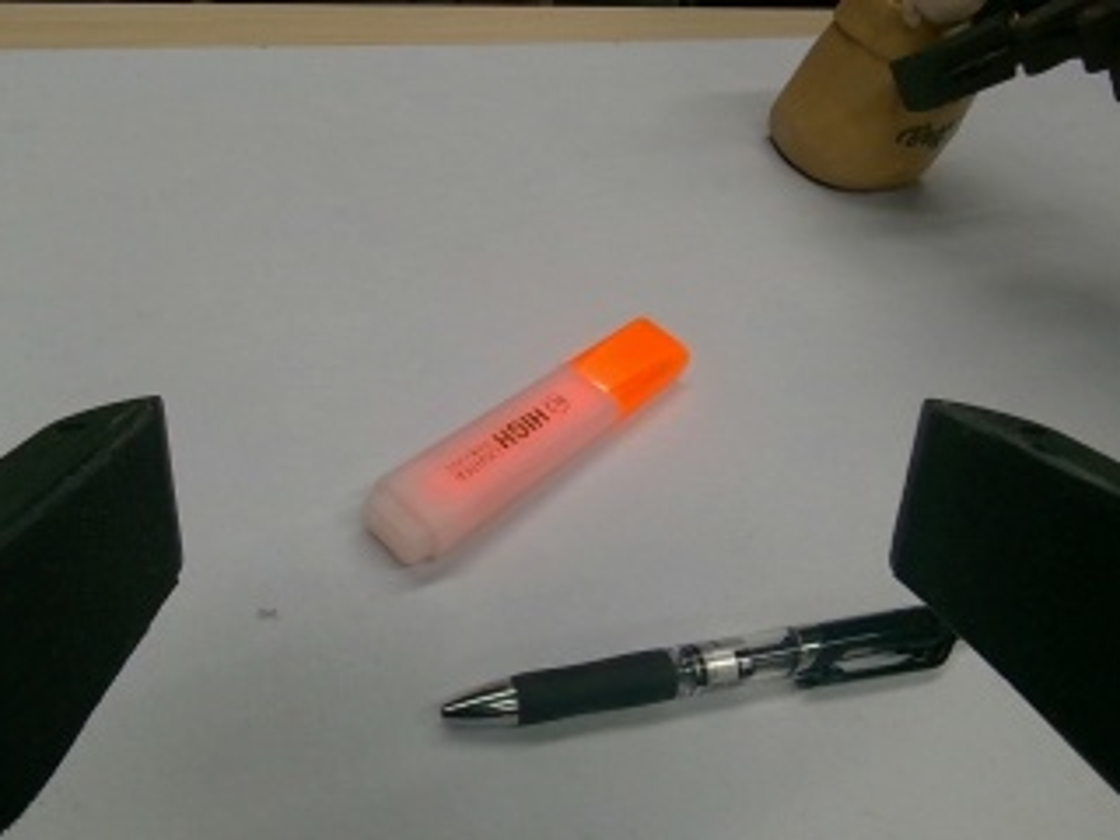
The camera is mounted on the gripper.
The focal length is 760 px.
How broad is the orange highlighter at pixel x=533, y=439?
Something like 2.3 cm.
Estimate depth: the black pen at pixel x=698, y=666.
The black pen at pixel x=698, y=666 sits about 17.9 cm away.
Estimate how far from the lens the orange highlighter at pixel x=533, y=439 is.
About 20.7 cm.
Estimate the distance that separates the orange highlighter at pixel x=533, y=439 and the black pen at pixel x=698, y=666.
Just about 7.1 cm.
